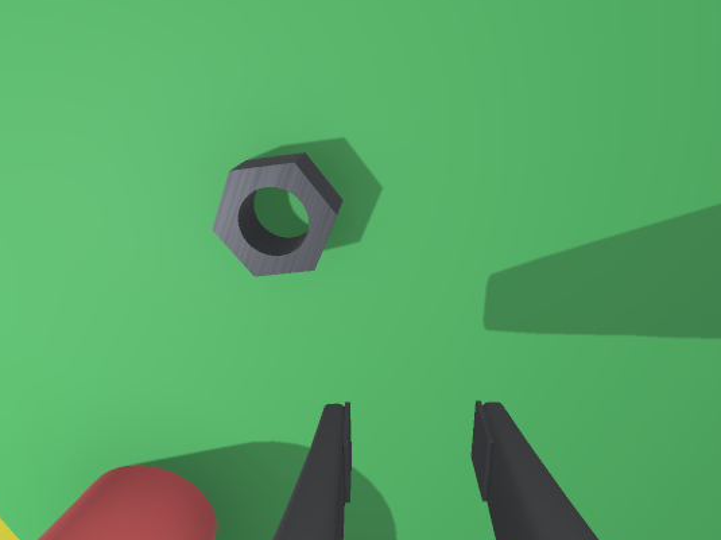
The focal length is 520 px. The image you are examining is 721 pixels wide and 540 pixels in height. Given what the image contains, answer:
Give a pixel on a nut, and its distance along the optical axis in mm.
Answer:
(254,236), 158 mm

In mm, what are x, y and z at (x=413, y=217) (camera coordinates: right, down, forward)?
(17, -16, 163)

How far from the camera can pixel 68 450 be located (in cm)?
21.0

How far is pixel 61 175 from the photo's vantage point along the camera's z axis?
167 millimetres

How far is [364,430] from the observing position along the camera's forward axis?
0.195 meters

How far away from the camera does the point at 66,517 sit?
186 millimetres

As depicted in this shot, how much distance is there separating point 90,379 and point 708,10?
22.9 cm

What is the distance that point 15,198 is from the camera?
17.1cm

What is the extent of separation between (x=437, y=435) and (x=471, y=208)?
0.088 meters

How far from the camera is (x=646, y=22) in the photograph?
13.8cm

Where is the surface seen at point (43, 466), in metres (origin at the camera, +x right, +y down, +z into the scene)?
(-0.130, 0.081, 0.215)

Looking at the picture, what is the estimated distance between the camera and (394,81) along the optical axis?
0.486 ft

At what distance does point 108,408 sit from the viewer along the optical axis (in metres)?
0.201

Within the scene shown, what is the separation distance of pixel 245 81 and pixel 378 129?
0.041 meters

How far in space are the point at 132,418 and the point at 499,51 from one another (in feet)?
0.597
